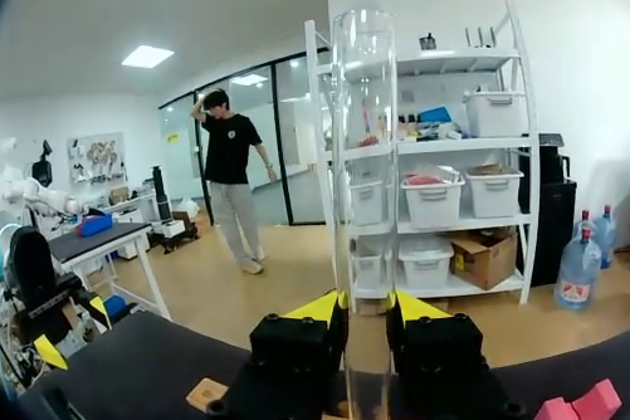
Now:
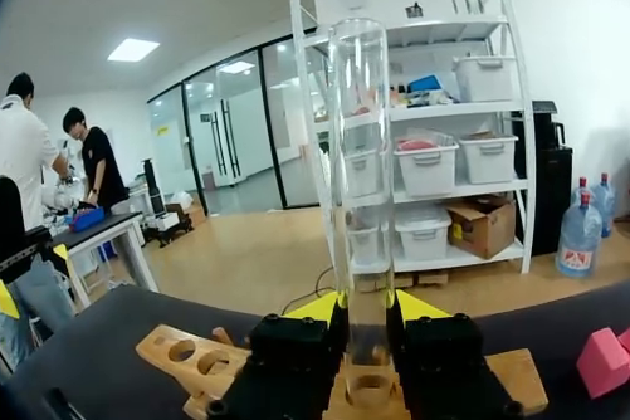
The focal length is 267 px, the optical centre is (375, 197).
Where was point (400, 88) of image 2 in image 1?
[410, 118]
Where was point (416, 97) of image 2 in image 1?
[426, 128]
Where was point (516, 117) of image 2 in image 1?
[523, 152]
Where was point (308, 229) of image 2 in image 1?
[314, 247]
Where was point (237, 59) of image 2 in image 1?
[250, 72]
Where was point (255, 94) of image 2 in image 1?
[267, 108]
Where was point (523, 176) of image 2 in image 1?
[526, 211]
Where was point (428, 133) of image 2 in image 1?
[435, 169]
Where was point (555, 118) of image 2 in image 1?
[561, 151]
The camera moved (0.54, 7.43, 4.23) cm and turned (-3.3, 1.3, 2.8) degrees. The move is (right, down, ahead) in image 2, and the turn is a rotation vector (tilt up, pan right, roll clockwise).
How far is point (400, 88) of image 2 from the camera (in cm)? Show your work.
Match in image 1: (410, 118)
Lens distortion: too large to triangulate
Depth ≈ 161.2 cm
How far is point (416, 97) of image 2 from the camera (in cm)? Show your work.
Match in image 1: (426, 128)
Lens distortion: too large to triangulate
Depth ≈ 139.2 cm
